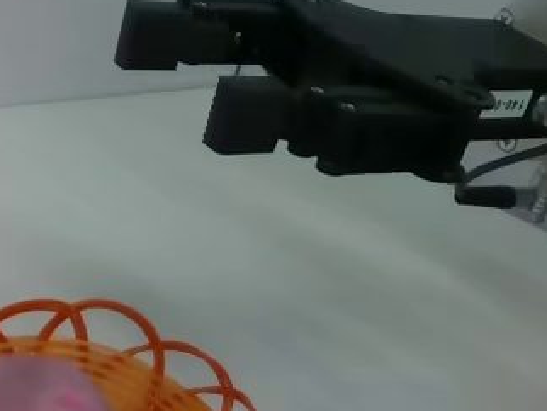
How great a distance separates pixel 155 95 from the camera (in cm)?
79.2

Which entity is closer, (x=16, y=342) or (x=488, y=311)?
(x=16, y=342)

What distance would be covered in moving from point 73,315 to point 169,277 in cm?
12.2

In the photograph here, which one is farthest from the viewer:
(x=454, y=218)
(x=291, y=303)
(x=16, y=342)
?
(x=454, y=218)

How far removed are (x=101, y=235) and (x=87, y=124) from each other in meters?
0.167

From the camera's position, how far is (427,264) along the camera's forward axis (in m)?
0.666

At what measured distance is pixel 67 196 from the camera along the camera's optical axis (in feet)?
1.813

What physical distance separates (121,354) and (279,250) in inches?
8.59

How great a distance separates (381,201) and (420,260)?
100 millimetres

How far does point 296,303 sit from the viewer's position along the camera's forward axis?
21.12 inches

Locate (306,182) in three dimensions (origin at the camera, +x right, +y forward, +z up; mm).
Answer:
(23, 729, 16)

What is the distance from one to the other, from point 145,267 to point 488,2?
0.452 meters

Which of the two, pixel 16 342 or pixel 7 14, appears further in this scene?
pixel 7 14

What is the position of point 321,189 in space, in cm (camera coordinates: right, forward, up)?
(3.4, 73.0, 1.1)

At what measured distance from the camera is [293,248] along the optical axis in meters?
0.603

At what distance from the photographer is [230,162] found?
710 millimetres

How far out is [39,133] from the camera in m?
0.625

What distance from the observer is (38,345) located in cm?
37.0

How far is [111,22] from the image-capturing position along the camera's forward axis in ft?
2.309

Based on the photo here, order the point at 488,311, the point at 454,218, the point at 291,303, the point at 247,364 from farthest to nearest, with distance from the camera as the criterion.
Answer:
the point at 454,218 → the point at 488,311 → the point at 291,303 → the point at 247,364

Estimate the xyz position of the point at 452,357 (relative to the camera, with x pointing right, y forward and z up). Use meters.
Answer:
(0.093, 0.545, -0.079)

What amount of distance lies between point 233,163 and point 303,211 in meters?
0.067

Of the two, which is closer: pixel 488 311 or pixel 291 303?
pixel 291 303
